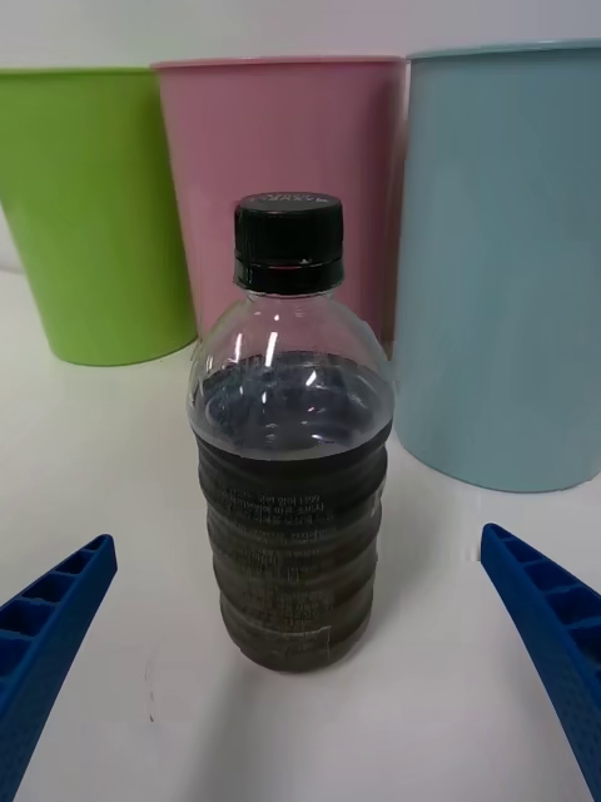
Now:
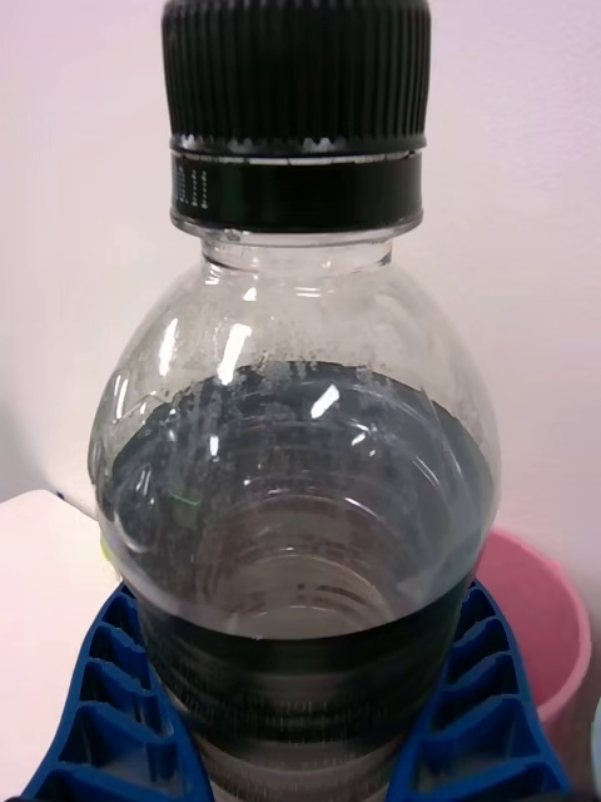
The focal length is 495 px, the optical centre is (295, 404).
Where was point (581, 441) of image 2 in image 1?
out of view
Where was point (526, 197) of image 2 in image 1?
out of view
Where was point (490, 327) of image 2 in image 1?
out of view
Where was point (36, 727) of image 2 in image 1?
out of view
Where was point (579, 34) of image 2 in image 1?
out of view
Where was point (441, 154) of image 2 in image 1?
out of view
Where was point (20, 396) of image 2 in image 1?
out of view
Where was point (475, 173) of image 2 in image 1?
out of view
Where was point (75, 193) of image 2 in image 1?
out of view
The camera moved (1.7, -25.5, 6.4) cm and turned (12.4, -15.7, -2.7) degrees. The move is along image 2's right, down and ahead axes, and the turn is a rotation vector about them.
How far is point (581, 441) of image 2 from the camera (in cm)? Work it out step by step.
In image 1: out of view, so can't triangulate
Depth by eye ~ 27.9 cm
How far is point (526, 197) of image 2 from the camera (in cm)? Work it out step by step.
In image 1: out of view, so can't triangulate
Depth by eye ~ 25.5 cm
